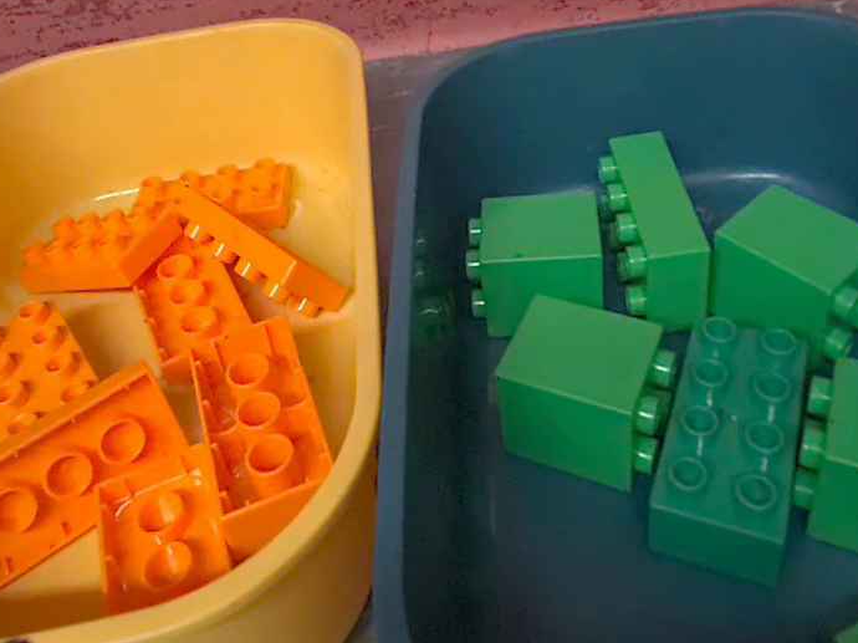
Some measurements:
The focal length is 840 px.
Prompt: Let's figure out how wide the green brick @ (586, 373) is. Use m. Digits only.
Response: 0.045

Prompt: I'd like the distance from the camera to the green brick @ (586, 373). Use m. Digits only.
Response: 0.224

